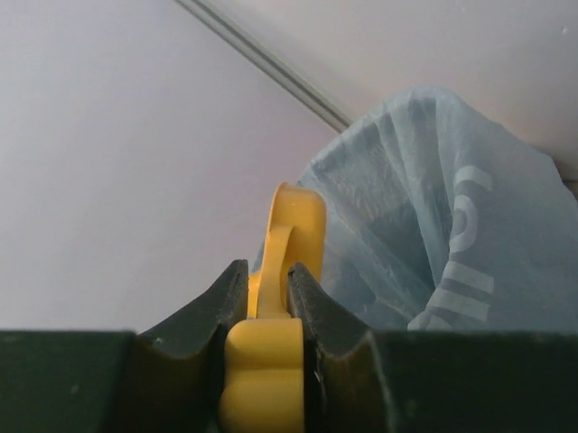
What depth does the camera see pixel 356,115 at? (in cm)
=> It's about 76.9cm away.
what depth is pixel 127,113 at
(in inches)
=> I'd say 26.8in.
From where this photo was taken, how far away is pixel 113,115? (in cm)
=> 67.5cm.
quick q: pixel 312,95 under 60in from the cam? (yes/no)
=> yes
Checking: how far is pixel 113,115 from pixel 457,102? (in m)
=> Straight line: 0.588m.
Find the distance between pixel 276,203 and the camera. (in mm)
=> Maybe 207mm.
